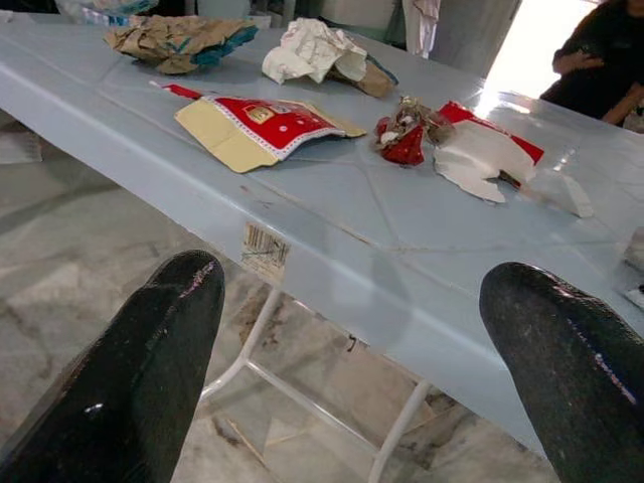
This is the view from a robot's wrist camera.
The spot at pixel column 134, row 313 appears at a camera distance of 2.7 in.
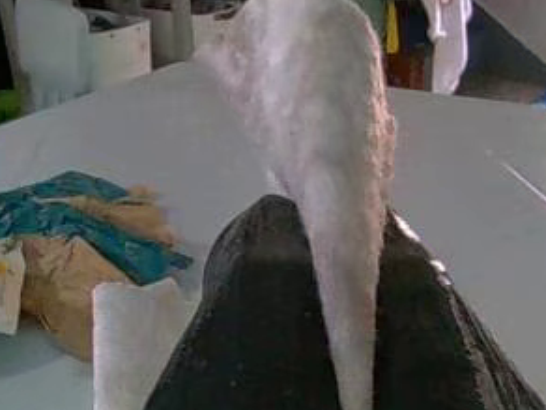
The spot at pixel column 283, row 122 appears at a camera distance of 3.3 in.
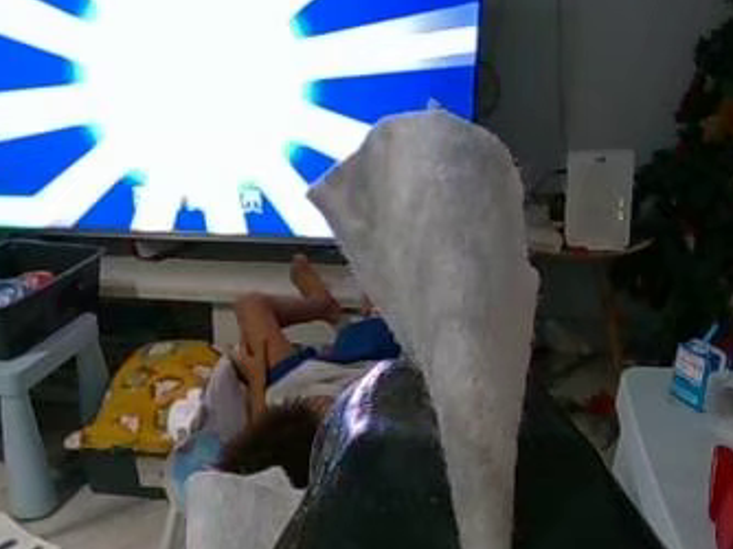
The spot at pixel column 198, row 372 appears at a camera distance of 65.4 in.
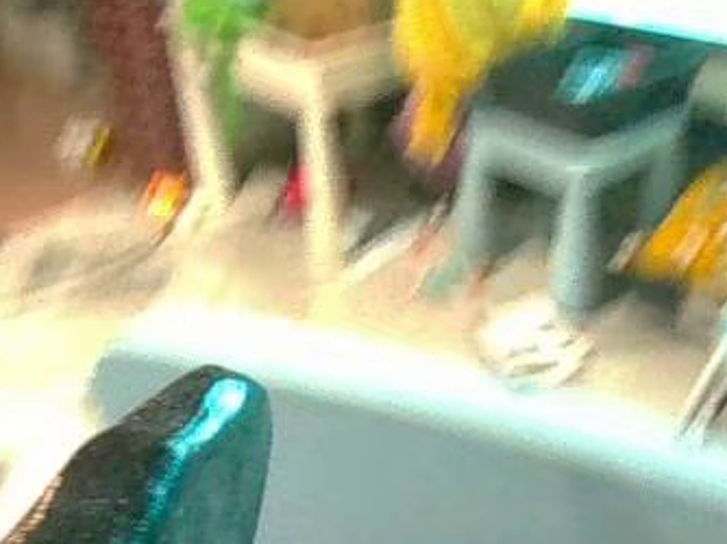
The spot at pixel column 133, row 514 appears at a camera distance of 2.7 in.
